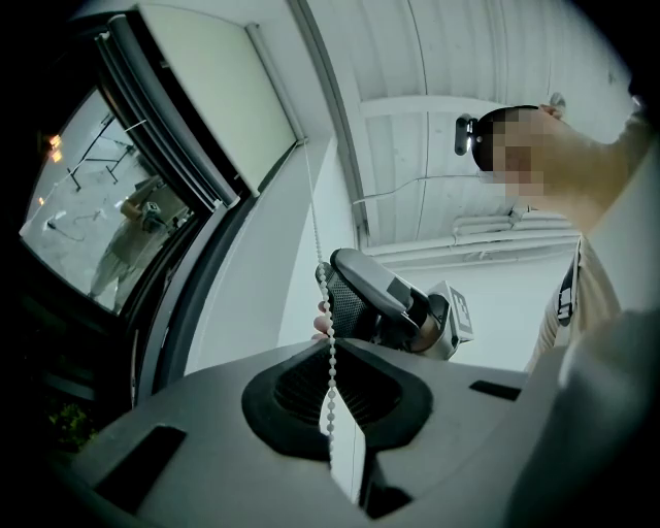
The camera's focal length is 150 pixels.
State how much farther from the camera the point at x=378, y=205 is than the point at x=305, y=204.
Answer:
122 cm
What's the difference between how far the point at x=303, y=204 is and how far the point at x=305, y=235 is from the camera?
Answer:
5 cm
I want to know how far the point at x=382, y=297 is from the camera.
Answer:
13 cm
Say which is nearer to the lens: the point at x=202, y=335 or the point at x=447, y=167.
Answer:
the point at x=202, y=335
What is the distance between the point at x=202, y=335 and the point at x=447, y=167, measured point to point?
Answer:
187 cm
